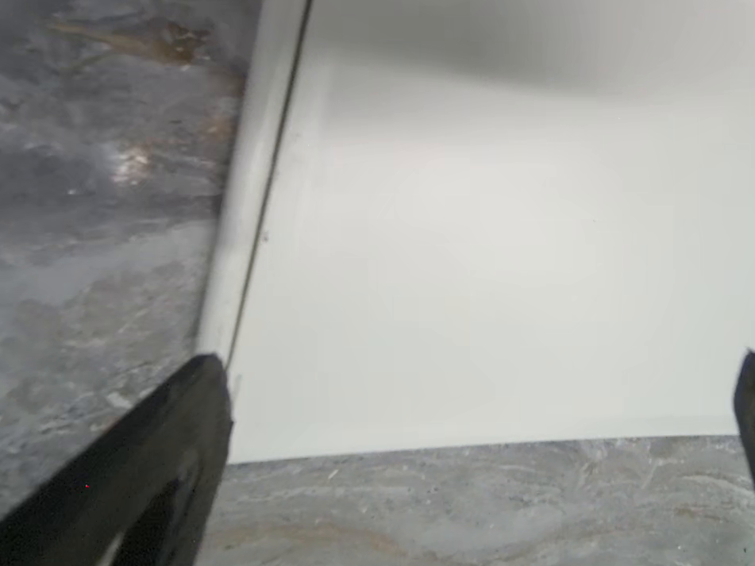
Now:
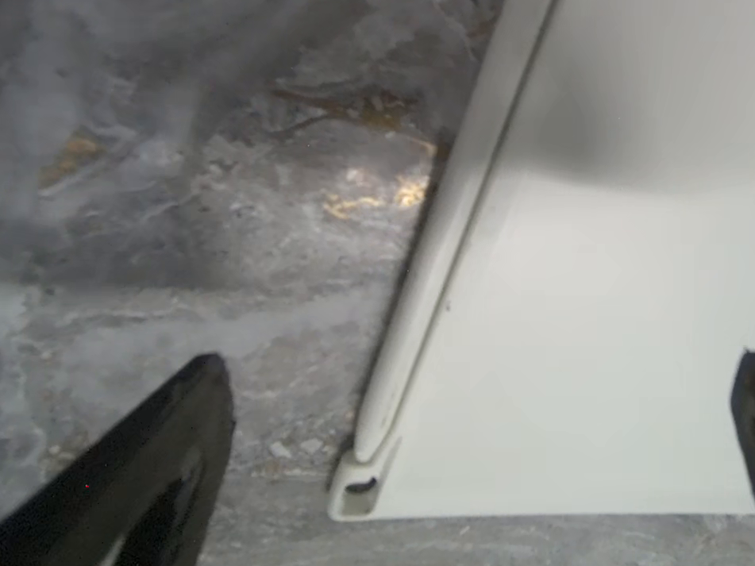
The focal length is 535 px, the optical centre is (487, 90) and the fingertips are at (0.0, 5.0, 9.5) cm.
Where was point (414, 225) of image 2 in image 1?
[225, 160]
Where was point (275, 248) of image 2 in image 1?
[79, 188]
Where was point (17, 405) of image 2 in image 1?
out of view
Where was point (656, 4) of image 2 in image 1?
out of view
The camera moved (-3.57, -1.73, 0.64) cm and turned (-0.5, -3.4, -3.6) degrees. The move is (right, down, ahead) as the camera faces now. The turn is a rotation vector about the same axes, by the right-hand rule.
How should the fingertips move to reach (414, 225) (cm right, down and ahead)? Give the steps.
Same point in image 1: (225, 160)
Lens distortion: small
With the camera's turn undone = (225, 160) rotated by (0.5, 3.4, 3.6) degrees = (260, 138)
Shift in x = 260 − 414 = -154 px
Pixels from centre = 260 − 487 = -227 px
Depth = (focal length × move right − pixels from centre × move ahead) / shift = (535 × (-3.57) − (-227) × 0.64) / (-154) = (-1909.95 − (-145.28)) / (-154) = -1764.67 / (-154) = 11.5 cm
Right of the camera ≈ -1.6 cm
Down from the camera ≈ 2.7 cm
From the fingertips = (right, down, depth) − fingertips = (-1.6, 2.7, 11.5) − (0.0, 5.0, 9.5) = (-1.6, -2.3, 2.0) cm
Between the fingers? no
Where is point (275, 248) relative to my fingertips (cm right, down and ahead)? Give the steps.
Same point in image 1: (79, 188)
Lens distortion: small
With the camera's turn undone = (79, 188) rotated by (0.5, 3.4, 3.6) degrees = (123, 155)
Shift in x = 123 − 275 = -152 px
Pixels from centre = 123 − 487 = -364 px
Depth = (focal length × move right − pixels from centre × move ahead) / shift = (535 × (-3.57) − (-364) × 0.64) / (-152) = (-1909.95 − (-232.96)) / (-152) = -1676.99 / (-152) = 11.0 cm
Right of the camera ≈ -4.4 cm
Down from the camera ≈ 3.1 cm
From the fingertips = (right, down, depth) − fingertips = (-4.4, 3.1, 11.0) − (0.0, 5.0, 9.5) = (-4.4, -1.9, 1.5) cm
Between the fingers? no
